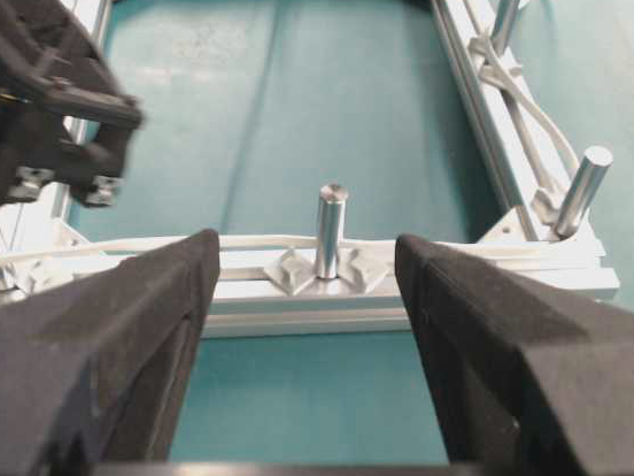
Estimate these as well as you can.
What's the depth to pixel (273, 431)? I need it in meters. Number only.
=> 0.319
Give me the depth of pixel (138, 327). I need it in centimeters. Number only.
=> 10.5
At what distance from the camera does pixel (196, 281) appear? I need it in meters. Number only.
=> 0.141
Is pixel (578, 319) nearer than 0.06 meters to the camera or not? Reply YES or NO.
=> NO.
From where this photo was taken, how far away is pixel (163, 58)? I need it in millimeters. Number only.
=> 500
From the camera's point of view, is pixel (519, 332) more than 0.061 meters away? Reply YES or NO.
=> YES.
